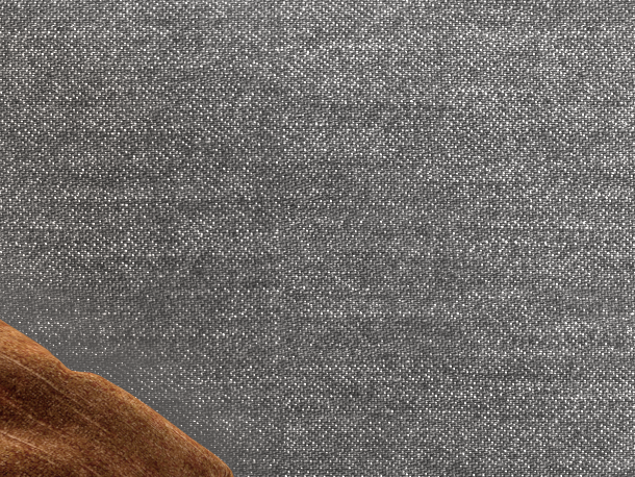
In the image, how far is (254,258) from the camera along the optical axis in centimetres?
117

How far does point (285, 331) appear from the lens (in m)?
1.17

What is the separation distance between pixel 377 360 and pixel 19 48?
23.3 inches

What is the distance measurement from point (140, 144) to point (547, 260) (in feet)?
1.73

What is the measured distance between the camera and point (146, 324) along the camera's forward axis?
1.17 metres

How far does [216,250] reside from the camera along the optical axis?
1.17m

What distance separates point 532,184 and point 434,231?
0.44 feet

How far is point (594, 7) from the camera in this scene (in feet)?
3.76

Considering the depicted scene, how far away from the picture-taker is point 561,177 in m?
1.14

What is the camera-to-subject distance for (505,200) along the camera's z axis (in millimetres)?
1144

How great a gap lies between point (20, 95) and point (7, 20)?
10cm

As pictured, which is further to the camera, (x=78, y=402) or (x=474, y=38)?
(x=474, y=38)

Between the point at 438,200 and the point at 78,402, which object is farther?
the point at 438,200

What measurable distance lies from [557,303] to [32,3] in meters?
0.75

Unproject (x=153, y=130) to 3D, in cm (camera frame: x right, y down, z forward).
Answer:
(-20, -13, 117)

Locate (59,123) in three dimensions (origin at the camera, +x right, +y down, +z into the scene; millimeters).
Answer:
(-318, -142, 1177)

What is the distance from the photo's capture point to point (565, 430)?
114cm

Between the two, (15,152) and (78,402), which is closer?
(78,402)

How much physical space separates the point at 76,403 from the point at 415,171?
488 millimetres

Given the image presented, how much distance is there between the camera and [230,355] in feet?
3.84

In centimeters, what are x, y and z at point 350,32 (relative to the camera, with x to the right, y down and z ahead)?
(4, -26, 117)
